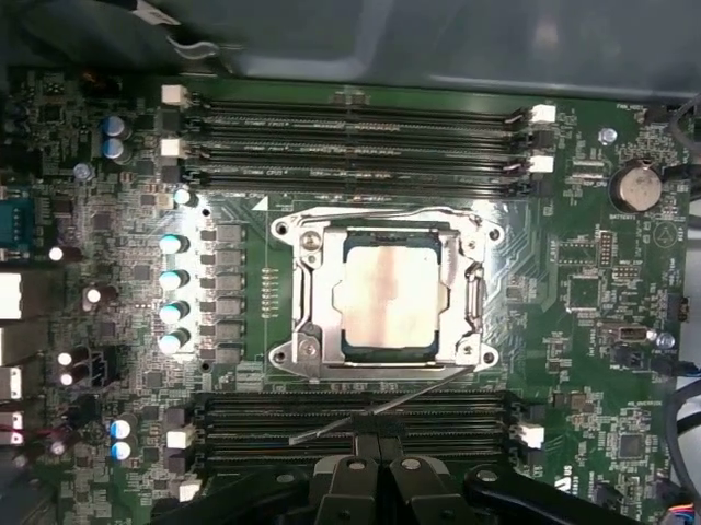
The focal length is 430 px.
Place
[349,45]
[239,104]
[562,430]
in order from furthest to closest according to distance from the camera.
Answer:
[562,430] > [239,104] > [349,45]

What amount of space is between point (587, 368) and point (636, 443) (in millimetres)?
47

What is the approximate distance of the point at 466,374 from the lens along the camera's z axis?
0.654 ft

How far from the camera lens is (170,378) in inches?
7.43

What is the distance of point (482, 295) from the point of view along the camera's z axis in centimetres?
19.4

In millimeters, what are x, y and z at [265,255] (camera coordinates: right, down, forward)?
(-37, -5, 189)

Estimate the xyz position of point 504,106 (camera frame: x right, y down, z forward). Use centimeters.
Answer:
(6.9, -7.2, 19.3)

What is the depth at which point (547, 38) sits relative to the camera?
0.485 feet

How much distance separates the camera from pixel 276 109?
0.185m

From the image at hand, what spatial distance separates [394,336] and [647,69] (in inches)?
5.85

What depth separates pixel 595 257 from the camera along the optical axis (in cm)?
20.3

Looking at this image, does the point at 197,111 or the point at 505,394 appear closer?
the point at 197,111

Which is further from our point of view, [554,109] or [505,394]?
[505,394]

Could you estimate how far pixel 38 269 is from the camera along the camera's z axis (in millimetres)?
167

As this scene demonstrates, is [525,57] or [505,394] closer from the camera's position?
[525,57]

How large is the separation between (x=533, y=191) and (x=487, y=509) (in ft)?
0.415

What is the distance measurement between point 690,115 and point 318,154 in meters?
0.169

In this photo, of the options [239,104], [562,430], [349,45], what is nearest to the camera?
[349,45]

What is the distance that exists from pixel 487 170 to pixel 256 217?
0.343ft

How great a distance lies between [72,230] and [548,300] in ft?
0.700

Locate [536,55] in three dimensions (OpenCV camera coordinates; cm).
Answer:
(7.0, -8.0, 16.1)

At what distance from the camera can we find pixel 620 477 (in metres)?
0.210

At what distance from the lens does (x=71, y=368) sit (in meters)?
0.174
